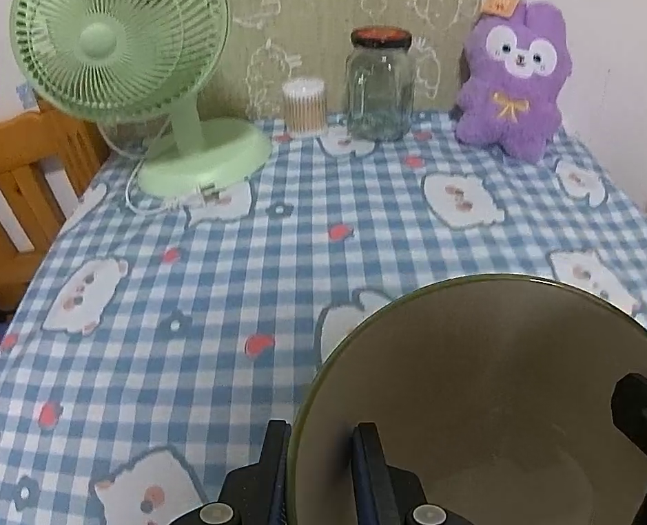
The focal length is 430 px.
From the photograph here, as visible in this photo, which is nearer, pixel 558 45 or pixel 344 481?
pixel 344 481

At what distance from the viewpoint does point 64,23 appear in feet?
0.869

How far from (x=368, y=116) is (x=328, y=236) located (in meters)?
0.195

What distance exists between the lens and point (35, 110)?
20.07 inches

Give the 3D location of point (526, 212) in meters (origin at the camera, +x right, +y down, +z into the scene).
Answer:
(0.212, -0.058, 0.410)

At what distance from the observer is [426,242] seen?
0.383 metres

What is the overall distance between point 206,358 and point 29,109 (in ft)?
1.740

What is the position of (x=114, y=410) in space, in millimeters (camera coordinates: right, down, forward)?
(-154, 105, 270)

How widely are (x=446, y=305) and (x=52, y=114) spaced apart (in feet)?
2.036

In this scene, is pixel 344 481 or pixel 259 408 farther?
pixel 259 408

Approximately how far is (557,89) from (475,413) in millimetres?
480

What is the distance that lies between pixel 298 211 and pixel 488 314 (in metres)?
0.313

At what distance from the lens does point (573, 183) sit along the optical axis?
1.466ft

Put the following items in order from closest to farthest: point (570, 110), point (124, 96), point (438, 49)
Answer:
point (124, 96), point (438, 49), point (570, 110)

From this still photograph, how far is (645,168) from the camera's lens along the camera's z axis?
0.618 metres

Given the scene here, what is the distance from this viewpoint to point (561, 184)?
1.476ft

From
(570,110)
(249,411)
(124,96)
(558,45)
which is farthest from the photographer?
(570,110)

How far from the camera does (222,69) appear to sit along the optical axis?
534 millimetres

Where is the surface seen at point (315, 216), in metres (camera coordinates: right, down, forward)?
(-0.007, -0.046, 0.418)

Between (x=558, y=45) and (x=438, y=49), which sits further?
(x=438, y=49)

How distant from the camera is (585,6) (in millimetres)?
442

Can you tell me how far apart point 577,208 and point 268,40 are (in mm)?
436

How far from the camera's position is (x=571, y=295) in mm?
119
